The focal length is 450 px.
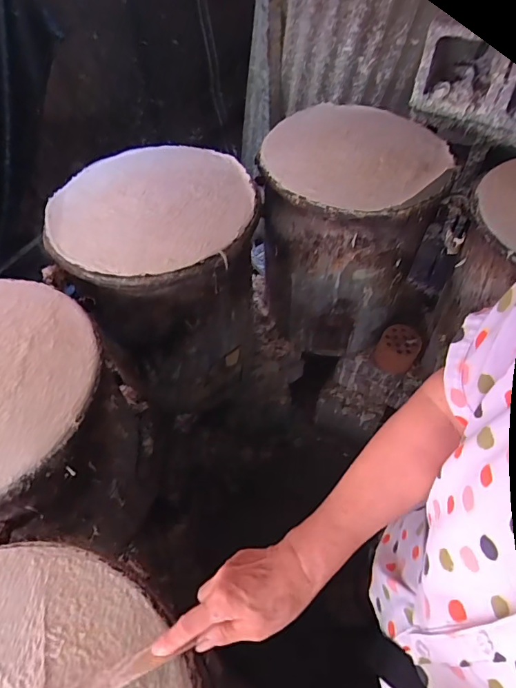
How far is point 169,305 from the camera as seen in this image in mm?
790

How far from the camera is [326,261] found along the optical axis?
0.963 meters

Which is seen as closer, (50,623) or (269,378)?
(50,623)

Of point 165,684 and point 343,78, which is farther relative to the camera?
point 343,78

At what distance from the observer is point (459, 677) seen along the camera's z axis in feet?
1.104

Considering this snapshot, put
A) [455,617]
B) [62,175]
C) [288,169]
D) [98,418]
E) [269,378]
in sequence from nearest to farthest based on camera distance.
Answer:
[455,617] → [98,418] → [288,169] → [269,378] → [62,175]

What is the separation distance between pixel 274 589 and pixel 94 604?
191mm

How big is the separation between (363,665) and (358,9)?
5.436 feet

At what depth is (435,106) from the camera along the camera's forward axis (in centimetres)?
119.3

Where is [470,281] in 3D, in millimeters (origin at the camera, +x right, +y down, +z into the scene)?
(429, -126, 921)

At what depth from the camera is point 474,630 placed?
0.319m

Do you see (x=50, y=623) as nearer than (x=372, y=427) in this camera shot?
Yes

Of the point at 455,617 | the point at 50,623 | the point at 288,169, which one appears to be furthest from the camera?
the point at 288,169

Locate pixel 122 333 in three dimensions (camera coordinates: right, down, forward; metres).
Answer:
(-0.255, -0.020, 0.854)

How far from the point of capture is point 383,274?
100.1 centimetres

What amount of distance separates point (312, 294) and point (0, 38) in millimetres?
1037

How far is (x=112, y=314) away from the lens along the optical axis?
811 mm

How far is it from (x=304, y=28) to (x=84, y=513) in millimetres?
1422

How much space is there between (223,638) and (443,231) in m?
1.316

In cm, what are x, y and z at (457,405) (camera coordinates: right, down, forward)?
(16.4, 5.0, 37.6)

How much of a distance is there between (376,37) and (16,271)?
135.6 cm

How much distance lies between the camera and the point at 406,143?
38.44 inches

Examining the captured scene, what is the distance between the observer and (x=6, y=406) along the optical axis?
0.592 meters
